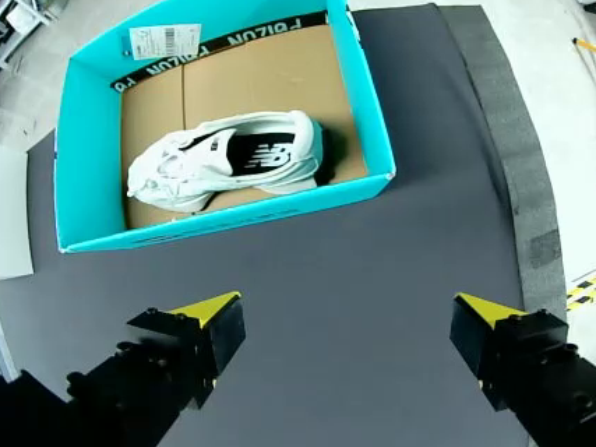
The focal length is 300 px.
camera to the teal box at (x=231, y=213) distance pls 246 millimeters
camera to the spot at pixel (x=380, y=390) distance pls 369 millimeters
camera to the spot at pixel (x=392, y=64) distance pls 368 millimeters
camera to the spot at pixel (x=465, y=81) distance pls 349 millimeters
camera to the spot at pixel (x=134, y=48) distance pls 334 millimeters
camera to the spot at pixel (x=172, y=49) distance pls 367 millimeters
